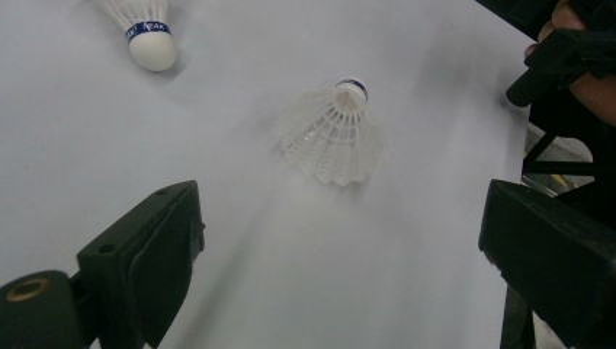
1. Determine whether the spot at pixel (451, 322) or the spot at pixel (50, 189) is closer to the camera.
The spot at pixel (50, 189)
2. Range to the spot at pixel (122, 224)? Roughly is fine.
About 7 centimeters
3. which is nearer, the spot at pixel (388, 135) or the spot at pixel (230, 115)
The spot at pixel (230, 115)
4. From where this photo was taken, how far away is the spot at pixel (314, 213)? Roughly is fine.
About 19 centimeters
